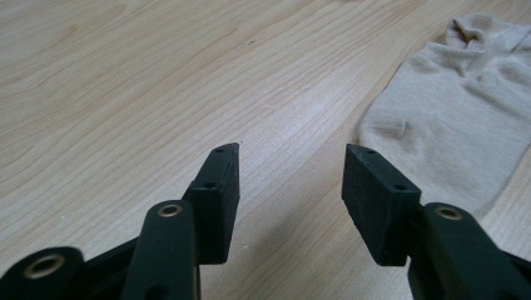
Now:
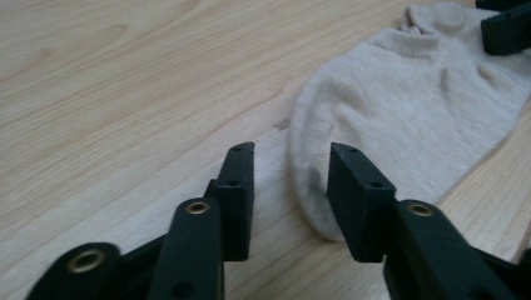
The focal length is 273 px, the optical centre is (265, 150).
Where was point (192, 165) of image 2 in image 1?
[183, 75]
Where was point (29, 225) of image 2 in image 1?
[90, 116]
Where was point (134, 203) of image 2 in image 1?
[150, 98]
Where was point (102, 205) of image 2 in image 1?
[131, 102]
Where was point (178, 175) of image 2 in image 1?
[175, 82]
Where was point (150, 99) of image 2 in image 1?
[150, 45]
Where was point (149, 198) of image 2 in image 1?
[159, 95]
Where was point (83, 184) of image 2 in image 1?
[117, 93]
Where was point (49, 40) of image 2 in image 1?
[73, 20]
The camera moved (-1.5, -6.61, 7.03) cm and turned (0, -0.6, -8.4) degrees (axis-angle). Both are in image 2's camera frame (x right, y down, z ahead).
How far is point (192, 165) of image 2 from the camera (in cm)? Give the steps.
Same point in image 1: (183, 75)
Lens distortion: small
Corrected for the turn = (183, 75) rotated by (0, 0.6, 8.4) degrees = (198, 64)
Shift in y = 64 - 165 = -101 px
Pixels from centre = 64 - 150 = -86 px
Depth = (focal length * move down - pixels from centre * move ahead) / shift = (273 * (-6.61) - (-86) * 7.03) / (-101) = (-1804.53 - (-604.58)) / (-101) = -1199.95 / (-101) = 11.9 cm
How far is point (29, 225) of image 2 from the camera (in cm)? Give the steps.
Same point in image 1: (90, 116)
Lens distortion: small
Corrected for the turn = (90, 116) rotated by (0, 0.6, 8.4) degrees = (101, 91)
Shift in y = 91 - 225 = -134 px
Pixels from centre = 91 - 150 = -59 px
Depth = (focal length * move down - pixels from centre * move ahead) / shift = (273 * (-6.61) - (-59) * 7.03) / (-134) = (-1804.53 - (-414.77)) / (-134) = -1389.76 / (-134) = 10.4 cm
